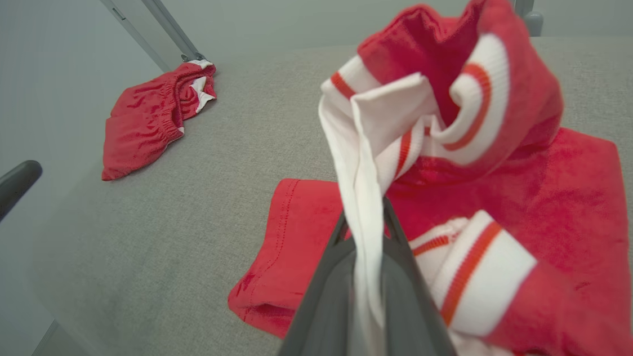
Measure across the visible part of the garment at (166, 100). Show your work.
Real size: about 21.5 cm
Opposite edges: (103, 159), (209, 61)
Size in pixels = sqrt((209 - 103)^2 + (159 - 61)^2) = 144 px
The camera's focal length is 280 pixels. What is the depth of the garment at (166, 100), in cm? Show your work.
Depth = focal length * real size / size in pixels = 280 * 21.5 / 144 = 41.8 cm
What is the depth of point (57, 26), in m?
0.572
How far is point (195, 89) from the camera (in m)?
0.411
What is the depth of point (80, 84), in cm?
62.1
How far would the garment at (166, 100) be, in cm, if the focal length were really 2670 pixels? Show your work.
Depth = focal length * real size / size in pixels = 2670 * 21.5 / 144 = 398.6 cm
